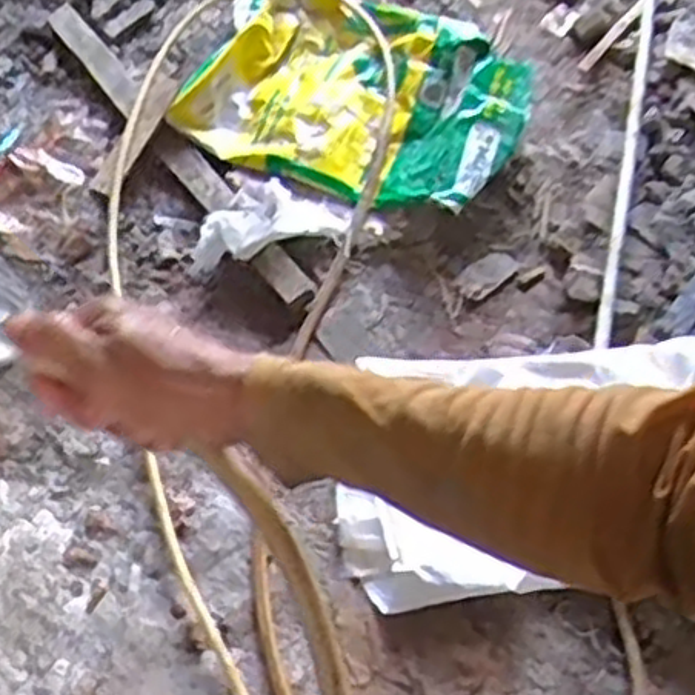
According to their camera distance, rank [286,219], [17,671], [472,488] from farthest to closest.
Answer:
[286,219] → [17,671] → [472,488]

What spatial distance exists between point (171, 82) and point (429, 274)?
0.590m

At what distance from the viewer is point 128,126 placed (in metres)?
1.739

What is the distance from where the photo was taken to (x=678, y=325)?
5.158 feet

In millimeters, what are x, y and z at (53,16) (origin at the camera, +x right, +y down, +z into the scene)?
(-564, -634, 1851)

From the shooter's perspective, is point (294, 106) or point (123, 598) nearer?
point (123, 598)

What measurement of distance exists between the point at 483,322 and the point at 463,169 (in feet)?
0.854

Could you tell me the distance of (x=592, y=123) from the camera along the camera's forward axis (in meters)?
1.726

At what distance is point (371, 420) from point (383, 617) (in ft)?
3.216

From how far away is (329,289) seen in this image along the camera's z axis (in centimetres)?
157.3

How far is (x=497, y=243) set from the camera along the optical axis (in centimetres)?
164.2

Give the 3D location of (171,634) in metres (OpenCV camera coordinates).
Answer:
(-0.250, 0.407, 1.352)

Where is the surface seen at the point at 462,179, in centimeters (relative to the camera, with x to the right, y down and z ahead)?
(19.0, -27.9, 160.8)

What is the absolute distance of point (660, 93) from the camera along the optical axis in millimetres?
1747

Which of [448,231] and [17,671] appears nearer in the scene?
[17,671]

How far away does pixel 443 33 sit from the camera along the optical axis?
5.695ft

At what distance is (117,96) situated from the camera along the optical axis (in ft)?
5.861

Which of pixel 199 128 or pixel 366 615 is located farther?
pixel 199 128

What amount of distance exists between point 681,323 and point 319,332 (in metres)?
0.588

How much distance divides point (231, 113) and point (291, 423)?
1384 mm

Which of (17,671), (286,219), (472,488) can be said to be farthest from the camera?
(286,219)

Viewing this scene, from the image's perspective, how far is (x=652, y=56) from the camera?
1.787 metres

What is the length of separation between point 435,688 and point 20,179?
1.102 meters
